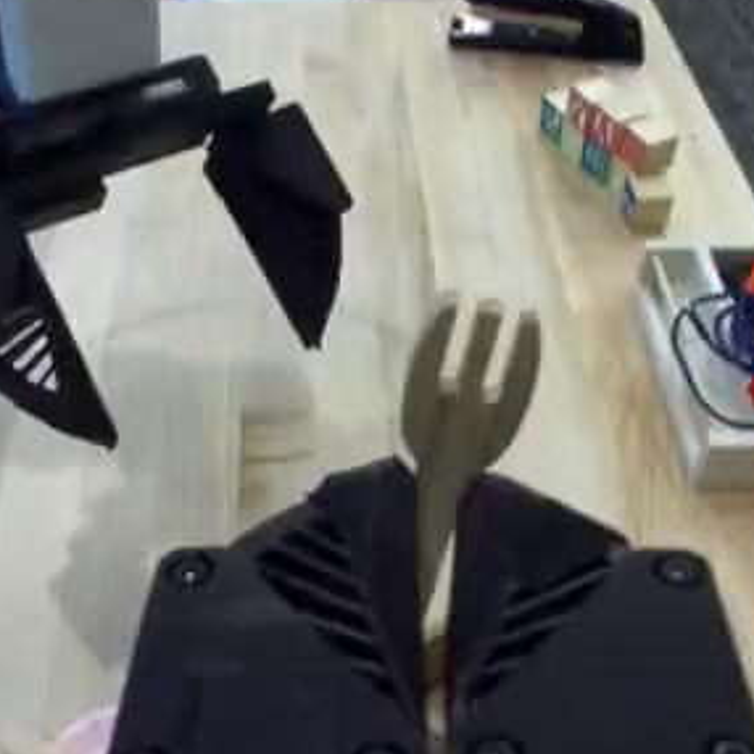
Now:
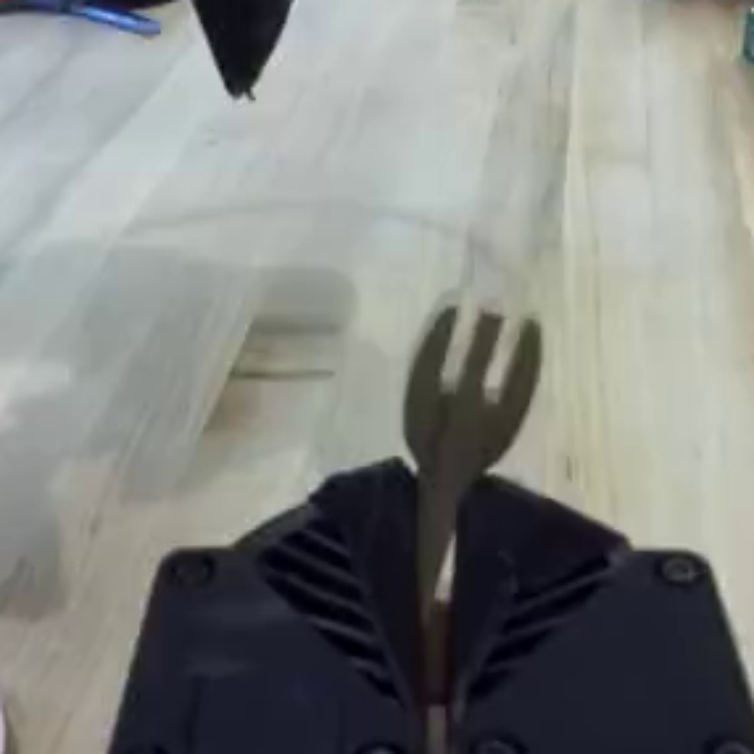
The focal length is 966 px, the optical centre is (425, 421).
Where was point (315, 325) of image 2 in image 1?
[288, 412]
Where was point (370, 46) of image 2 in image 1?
hidden
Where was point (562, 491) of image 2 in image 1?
hidden
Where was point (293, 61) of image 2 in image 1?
hidden
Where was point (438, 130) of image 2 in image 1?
hidden
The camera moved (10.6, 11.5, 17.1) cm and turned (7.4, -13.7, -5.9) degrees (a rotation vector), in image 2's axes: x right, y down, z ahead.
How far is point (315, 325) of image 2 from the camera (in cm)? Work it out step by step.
Same point in image 1: (288, 412)
Lens distortion: small
Corrected for the turn = (288, 412) rotated by (-7.4, 13.7, 5.9) degrees = (515, 535)
Shift in y = 535 - 325 = 210 px
Pixels from centre = 535 - 421 = 114 px
Depth = (focal length × move down - pixels from centre × move ahead) / shift = (966 × 11.5 - 114 × 17.1) / 210 = (11109 - 1949.4) / 210 = 9159.6 / 210 = 43.6 cm
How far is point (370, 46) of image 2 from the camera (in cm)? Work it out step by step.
Same point in image 1: hidden, so can't triangulate
Estimated depth ≈ 67.9 cm
